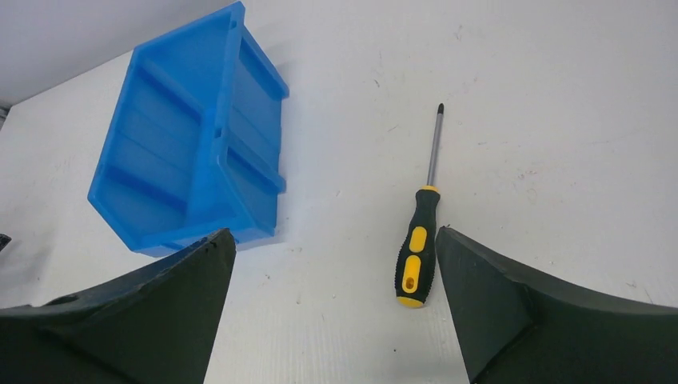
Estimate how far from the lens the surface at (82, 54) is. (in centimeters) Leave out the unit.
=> 69.9
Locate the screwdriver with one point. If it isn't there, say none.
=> (416, 256)
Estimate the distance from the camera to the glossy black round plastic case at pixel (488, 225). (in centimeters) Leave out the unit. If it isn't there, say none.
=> none
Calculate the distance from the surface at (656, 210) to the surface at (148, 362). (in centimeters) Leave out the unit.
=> 32.6
